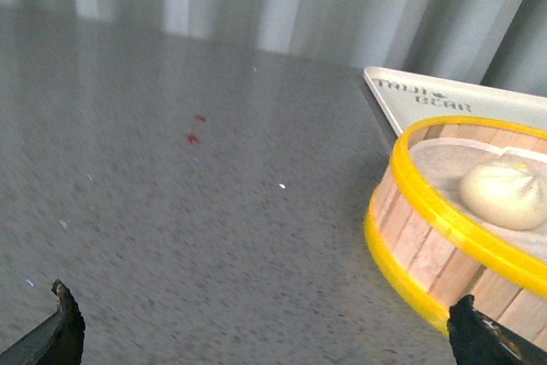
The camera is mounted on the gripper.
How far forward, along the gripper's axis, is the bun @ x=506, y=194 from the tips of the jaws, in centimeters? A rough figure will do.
19 cm
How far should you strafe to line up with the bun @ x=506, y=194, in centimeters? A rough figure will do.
right by 18 cm
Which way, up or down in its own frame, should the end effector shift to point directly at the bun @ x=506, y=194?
down
